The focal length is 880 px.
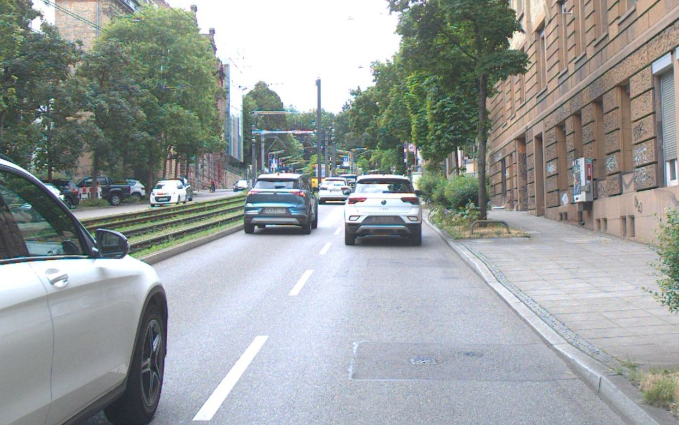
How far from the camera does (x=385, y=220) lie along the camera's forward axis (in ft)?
62.4

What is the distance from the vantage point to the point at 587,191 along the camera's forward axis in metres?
20.9

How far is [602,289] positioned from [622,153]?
8219 millimetres

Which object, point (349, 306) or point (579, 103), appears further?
point (579, 103)

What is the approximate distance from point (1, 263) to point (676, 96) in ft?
45.4

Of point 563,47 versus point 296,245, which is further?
point 563,47

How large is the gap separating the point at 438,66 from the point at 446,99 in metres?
4.33

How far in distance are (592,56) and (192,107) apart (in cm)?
4893

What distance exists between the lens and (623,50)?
1850 centimetres

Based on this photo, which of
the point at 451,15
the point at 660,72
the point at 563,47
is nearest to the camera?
the point at 660,72

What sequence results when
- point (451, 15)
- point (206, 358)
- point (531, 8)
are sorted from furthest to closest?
point (531, 8)
point (451, 15)
point (206, 358)

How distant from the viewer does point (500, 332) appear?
895 centimetres

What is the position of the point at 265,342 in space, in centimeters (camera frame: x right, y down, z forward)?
(-69, 116, 839)

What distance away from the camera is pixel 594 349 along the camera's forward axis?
736 cm

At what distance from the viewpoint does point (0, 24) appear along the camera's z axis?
33.2 metres

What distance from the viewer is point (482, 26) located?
20484mm

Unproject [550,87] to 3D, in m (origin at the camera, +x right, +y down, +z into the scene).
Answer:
(6.55, -3.70, 26.91)

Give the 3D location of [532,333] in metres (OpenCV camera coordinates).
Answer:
(1.95, 1.17, 8.84)

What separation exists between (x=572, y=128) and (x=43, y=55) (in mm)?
26877

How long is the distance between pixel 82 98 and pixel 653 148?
3762 cm

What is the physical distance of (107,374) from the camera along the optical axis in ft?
16.0

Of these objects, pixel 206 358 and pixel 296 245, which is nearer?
pixel 206 358

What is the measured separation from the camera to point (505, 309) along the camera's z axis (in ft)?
33.9
